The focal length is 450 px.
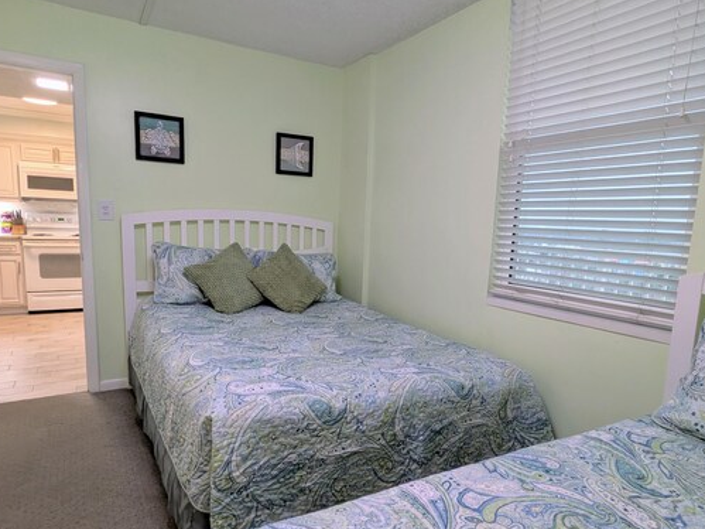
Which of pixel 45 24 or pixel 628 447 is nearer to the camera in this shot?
pixel 628 447

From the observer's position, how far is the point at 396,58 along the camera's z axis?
3.04 metres

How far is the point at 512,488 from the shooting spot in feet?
2.93

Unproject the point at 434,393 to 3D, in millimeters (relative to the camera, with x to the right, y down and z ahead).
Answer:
(297, 472, 1600)

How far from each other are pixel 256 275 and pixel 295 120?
132 centimetres

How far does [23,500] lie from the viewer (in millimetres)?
1759

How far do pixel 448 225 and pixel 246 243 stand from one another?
152 cm

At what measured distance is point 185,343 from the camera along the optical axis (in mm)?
1928

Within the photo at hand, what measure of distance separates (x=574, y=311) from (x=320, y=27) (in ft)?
7.24

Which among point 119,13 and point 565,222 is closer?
point 565,222

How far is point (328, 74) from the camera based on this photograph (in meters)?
3.57

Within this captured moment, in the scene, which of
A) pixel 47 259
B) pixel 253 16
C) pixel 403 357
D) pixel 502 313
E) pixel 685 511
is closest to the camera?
pixel 685 511

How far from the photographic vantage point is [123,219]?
113 inches

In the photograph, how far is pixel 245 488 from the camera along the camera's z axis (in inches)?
50.6

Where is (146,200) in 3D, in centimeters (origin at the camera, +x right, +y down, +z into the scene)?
(-139, -43, 299)

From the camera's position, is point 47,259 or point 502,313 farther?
point 47,259

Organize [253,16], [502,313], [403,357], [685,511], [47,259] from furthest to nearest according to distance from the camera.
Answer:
1. [47,259]
2. [253,16]
3. [502,313]
4. [403,357]
5. [685,511]

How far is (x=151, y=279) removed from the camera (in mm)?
2998

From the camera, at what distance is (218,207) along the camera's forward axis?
3.23 meters

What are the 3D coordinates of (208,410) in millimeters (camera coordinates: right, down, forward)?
(-439, 447, 1320)

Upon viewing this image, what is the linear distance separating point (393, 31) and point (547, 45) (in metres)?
1.08

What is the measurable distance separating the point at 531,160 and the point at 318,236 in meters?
1.86

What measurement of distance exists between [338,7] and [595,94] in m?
1.45
